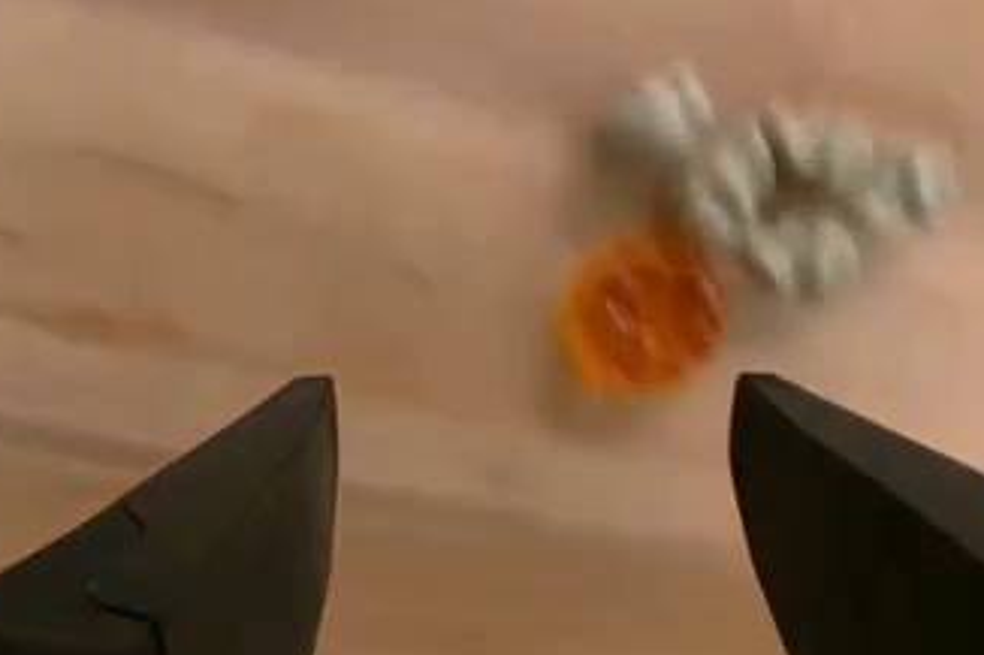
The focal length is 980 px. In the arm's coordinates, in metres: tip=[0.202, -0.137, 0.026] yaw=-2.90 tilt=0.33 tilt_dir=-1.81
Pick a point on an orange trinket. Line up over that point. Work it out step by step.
Orange trinket: at (641, 312)
Where the gripper would land: (488, 352)
Offset right in the image ~ 0.023 m
Offset up in the image ~ 0.006 m
Image right, in the arm's axes = (cos(yaw), sin(yaw)) = (cos(-2.90), sin(-2.90)) = (-0.971, -0.239)
Image up, in the arm's axes = (-sin(yaw), cos(yaw)) = (0.239, -0.971)
Move = offset right * image right + offset up * image up = 0.023 * (-0.971, -0.239) + 0.006 * (0.239, -0.971) = (-0.021, -0.011) m
Goal = tip + move = (0.202, -0.137) + (-0.021, -0.011) = (0.181, -0.148) m
Length of the move = sqrt((-0.021)**2 + (-0.011)**2) = 0.024 m
Lined up before the move (within 0.02 m)? 0.024 >= 0.02, so no
